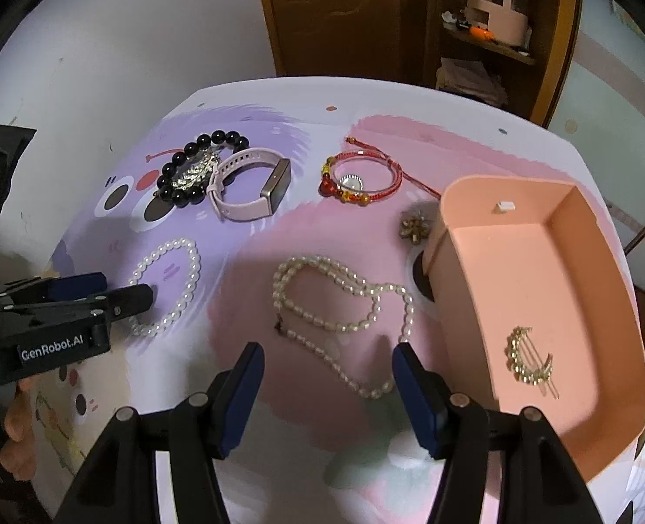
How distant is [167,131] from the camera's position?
315 millimetres

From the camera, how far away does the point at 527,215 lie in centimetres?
15.5

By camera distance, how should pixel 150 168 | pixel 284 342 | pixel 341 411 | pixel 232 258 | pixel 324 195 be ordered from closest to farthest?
pixel 341 411, pixel 284 342, pixel 232 258, pixel 324 195, pixel 150 168

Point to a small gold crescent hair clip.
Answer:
(528, 356)

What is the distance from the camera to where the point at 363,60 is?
1148mm

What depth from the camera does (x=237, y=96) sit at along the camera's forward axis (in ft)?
1.111

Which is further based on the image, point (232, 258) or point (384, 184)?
point (384, 184)

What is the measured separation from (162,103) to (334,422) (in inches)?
44.21

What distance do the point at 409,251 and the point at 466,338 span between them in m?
0.076

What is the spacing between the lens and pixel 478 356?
89mm

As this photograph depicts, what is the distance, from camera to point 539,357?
0.115 meters

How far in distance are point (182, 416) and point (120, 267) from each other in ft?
0.617

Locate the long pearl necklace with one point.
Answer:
(340,300)

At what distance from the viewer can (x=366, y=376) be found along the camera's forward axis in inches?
5.03

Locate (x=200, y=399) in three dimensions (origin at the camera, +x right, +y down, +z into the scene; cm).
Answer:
(-4.0, 4.4, 7.1)

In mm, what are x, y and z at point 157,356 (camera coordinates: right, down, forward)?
(-108, 60, 142)

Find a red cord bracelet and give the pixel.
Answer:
[362,174]

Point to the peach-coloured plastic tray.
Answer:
[589,257]

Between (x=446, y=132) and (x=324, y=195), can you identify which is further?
(x=446, y=132)

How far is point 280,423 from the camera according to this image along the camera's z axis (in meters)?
0.118

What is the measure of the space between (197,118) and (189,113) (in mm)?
45
